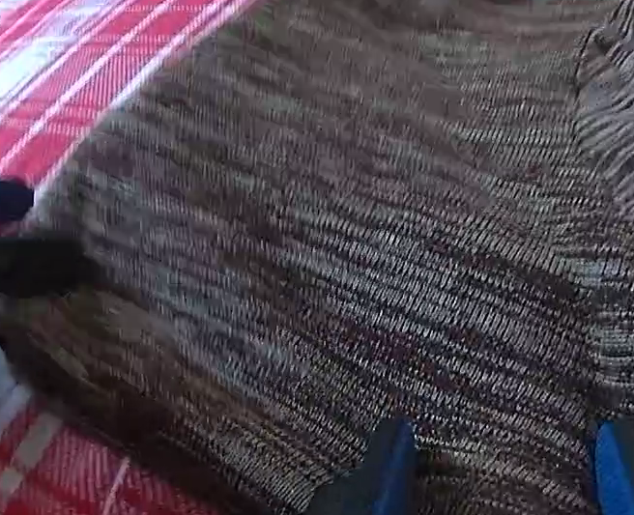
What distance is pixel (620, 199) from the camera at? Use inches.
5.0 in
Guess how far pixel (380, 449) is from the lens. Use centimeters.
9.9 cm
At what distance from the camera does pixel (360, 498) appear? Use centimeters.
8.7 cm
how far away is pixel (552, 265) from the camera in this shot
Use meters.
0.120 m
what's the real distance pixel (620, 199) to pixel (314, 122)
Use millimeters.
89 mm
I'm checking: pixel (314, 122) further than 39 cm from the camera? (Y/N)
N
